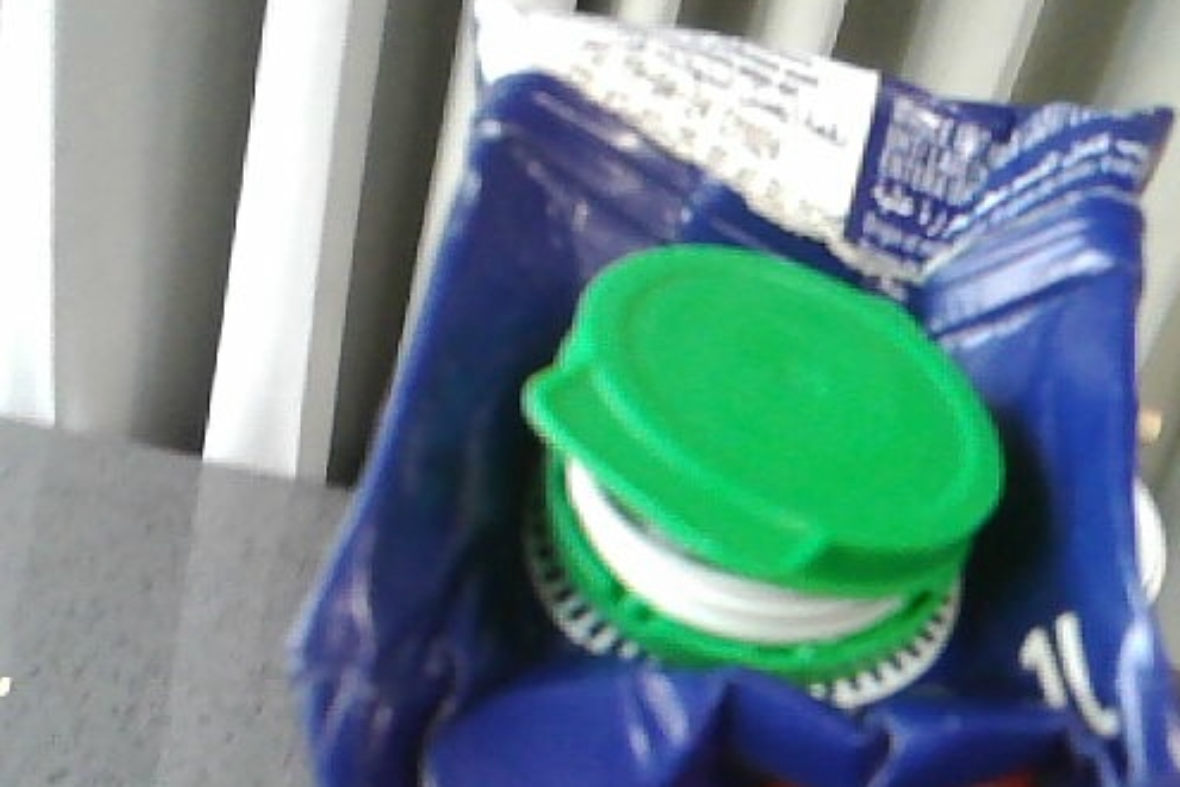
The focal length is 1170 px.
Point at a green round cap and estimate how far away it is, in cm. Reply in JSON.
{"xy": [764, 409], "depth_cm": 7.3}
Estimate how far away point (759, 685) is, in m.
0.066
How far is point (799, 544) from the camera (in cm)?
6.7
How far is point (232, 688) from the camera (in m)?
0.438
